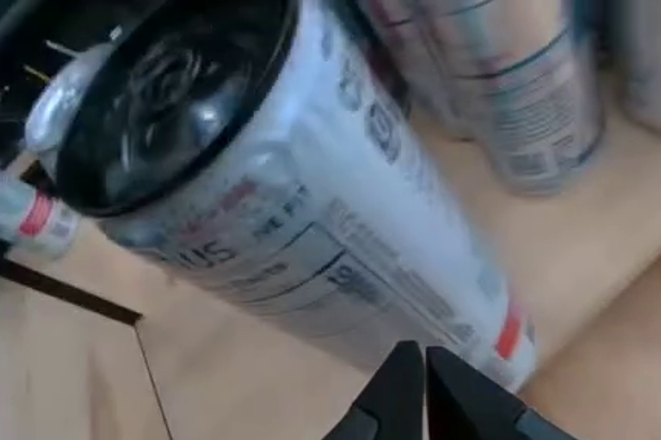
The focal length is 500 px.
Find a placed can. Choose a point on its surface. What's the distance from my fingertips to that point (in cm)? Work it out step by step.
Where the fingertips would meet: at (434, 361), depth ≈ 10.9 cm
Placed can: at (515, 43), depth ≈ 15.0 cm
Forward = object depth - fingertip depth = 15.0 - 10.9 = 4.1 cm
Right of the fingertips ≈ 2.9 cm
Down from the fingertips ≈ -8.9 cm
Straight-line distance = sqrt(forward^2 + right^2 + down^2) = sqrt(4.1^2 + 2.9^2 + (-8.9)^2) = 10.2 cm
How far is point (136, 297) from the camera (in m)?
0.414
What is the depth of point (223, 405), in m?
0.259
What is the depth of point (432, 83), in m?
0.220
